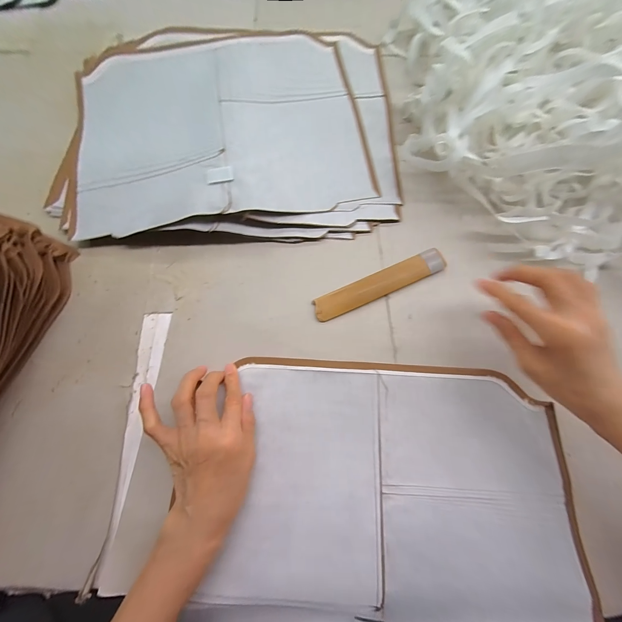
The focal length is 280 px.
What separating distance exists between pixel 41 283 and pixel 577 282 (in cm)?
55.4

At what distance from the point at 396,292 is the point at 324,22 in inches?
18.32

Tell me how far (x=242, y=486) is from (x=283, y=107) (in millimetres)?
480

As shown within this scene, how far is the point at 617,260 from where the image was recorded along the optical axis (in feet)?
1.10

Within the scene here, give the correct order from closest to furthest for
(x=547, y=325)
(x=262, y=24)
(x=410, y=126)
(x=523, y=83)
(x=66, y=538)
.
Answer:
(x=547, y=325)
(x=66, y=538)
(x=523, y=83)
(x=410, y=126)
(x=262, y=24)

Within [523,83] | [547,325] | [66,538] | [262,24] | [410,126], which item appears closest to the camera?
[547,325]

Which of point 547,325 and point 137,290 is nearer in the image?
point 547,325

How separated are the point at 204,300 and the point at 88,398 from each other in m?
0.16

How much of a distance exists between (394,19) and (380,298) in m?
0.48

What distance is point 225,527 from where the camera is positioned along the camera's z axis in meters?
0.25

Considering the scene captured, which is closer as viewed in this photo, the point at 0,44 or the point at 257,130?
the point at 257,130

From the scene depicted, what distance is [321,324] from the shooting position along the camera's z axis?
334 millimetres

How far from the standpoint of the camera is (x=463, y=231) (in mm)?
361

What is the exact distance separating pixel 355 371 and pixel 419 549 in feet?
0.58

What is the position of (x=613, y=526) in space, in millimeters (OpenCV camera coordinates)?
(301, 214, 275)

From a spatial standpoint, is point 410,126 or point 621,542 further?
point 410,126

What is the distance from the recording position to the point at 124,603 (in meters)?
0.23

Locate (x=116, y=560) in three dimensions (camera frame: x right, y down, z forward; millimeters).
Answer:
(-186, 240, 265)

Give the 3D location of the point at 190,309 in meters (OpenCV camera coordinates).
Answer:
(-0.147, -0.002, 0.338)

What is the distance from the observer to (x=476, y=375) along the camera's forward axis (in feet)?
1.02

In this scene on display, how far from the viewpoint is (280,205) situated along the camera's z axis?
0.36 m

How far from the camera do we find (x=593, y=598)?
251 mm

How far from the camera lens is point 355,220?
1.191 feet
